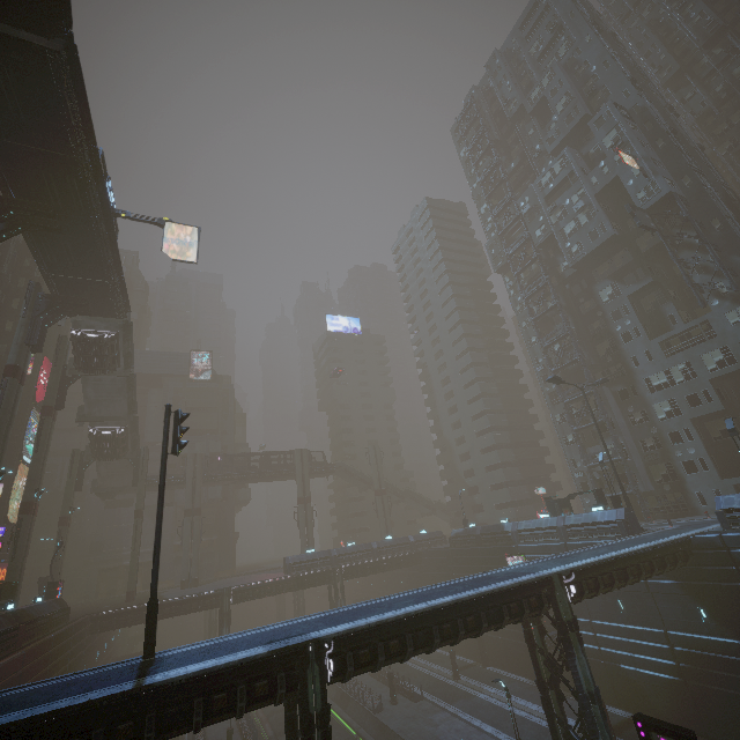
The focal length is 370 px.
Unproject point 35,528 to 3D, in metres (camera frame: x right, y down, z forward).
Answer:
(-58.58, 27.82, 64.75)

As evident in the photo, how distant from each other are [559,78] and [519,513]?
206 feet

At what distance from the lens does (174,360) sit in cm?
7756

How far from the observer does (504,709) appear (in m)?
31.6

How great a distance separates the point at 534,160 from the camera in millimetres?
56344

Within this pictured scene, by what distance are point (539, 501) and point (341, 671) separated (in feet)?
184

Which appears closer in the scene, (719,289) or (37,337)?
(37,337)

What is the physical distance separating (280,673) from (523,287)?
2125 inches

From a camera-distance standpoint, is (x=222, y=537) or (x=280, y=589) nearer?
(x=280, y=589)

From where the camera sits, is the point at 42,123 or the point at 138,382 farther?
the point at 138,382

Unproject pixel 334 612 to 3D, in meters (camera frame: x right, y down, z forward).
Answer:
(-1.67, 11.47, 17.52)

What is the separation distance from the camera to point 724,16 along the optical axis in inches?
2217

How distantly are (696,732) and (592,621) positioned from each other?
772 centimetres

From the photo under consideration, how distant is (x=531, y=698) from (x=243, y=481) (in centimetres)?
4712

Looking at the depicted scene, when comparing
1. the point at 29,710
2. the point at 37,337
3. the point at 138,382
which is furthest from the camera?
the point at 138,382

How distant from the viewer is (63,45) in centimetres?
1762

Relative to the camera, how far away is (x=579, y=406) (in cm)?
4647

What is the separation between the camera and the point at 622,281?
4388 centimetres

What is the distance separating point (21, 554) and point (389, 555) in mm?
39128

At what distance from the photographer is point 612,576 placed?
69.9 feet

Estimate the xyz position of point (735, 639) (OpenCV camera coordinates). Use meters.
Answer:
(22.83, 16.84, 23.08)

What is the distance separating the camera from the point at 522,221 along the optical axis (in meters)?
58.7

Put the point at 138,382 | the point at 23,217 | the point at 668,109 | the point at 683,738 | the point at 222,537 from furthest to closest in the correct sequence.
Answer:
1. the point at 138,382
2. the point at 222,537
3. the point at 668,109
4. the point at 23,217
5. the point at 683,738
